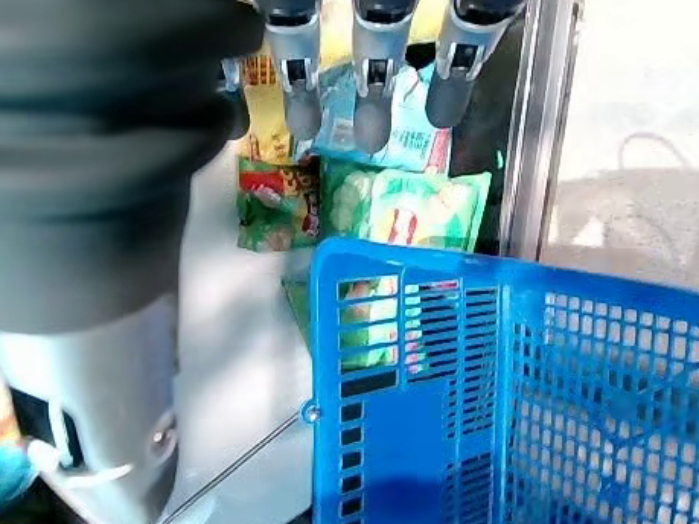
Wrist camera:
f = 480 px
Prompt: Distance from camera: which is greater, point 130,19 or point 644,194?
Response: Point 644,194, I'd say.

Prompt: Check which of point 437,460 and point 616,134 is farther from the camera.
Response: Point 616,134 is further away.

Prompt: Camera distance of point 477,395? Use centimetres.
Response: Roughly 49.1 cm.

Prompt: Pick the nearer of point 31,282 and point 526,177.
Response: The nearer one is point 31,282.

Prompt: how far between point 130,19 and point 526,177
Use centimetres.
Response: approx 80.8 cm

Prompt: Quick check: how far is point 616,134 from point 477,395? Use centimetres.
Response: Somewhere around 45.6 cm.

